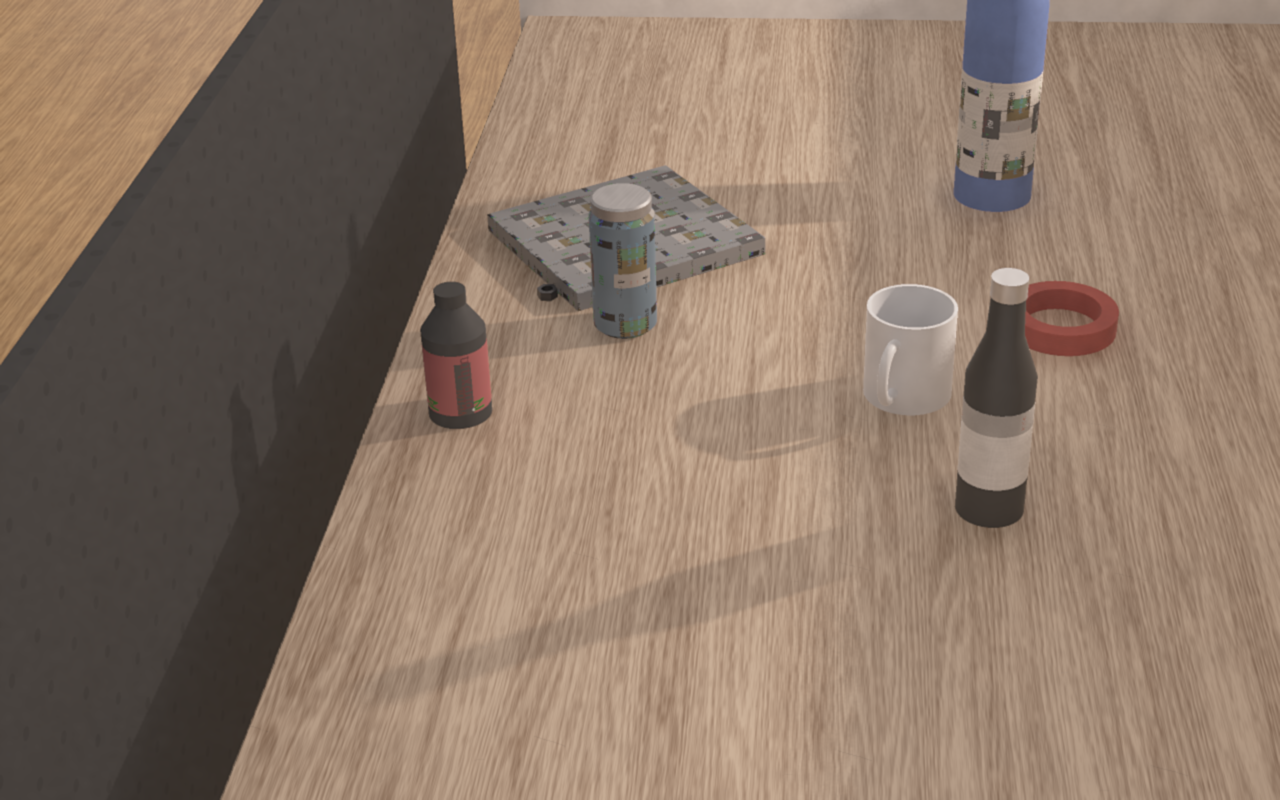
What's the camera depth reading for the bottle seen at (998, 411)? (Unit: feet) 5.1 feet
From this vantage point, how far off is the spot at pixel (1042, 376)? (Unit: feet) 6.0 feet
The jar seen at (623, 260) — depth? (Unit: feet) 6.1 feet
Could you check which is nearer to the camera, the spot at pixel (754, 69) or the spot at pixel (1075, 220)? the spot at pixel (1075, 220)
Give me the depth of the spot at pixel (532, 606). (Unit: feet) 5.1 feet
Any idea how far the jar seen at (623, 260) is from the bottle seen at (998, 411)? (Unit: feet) 1.5 feet
